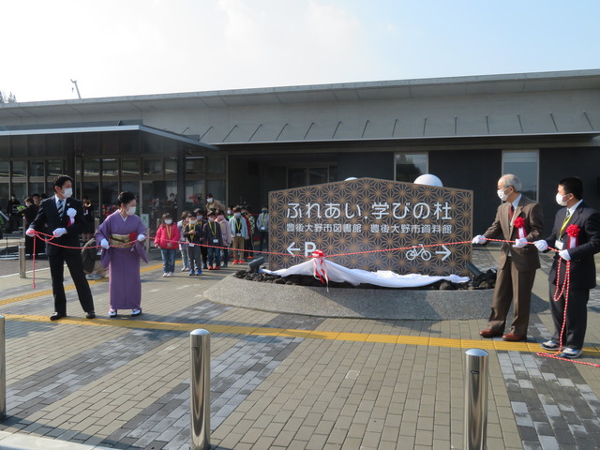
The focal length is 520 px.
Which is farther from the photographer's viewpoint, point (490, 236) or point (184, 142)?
point (184, 142)

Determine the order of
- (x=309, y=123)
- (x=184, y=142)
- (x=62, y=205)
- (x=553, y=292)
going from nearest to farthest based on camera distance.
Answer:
(x=553, y=292), (x=62, y=205), (x=184, y=142), (x=309, y=123)

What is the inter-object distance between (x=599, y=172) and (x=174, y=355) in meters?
18.6

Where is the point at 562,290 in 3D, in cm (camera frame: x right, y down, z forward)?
(296, 74, 588)

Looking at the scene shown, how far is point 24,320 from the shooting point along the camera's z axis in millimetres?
7785

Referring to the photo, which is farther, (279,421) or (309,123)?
(309,123)

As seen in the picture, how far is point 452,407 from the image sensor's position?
452 centimetres

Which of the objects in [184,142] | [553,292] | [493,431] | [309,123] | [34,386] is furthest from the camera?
[309,123]

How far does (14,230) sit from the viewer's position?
997 inches

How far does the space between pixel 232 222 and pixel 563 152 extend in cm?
1300

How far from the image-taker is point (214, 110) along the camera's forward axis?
23797 millimetres

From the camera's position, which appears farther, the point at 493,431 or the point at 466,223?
the point at 466,223

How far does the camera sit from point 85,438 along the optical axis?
3.96 meters

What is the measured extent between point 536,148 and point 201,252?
44.6 ft

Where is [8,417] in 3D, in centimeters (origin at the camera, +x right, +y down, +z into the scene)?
(-243, 161, 434)

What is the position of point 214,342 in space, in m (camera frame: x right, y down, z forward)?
(-1.08, 1.48, 6.55)

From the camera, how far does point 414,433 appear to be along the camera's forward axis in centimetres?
401

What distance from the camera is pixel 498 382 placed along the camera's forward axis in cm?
509

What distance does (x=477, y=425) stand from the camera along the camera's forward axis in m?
3.26

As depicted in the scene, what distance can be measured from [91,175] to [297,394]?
76.1 feet

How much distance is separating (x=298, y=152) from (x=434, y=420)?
18.5 metres

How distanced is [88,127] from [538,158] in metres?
16.1

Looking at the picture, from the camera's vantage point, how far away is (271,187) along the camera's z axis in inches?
1064
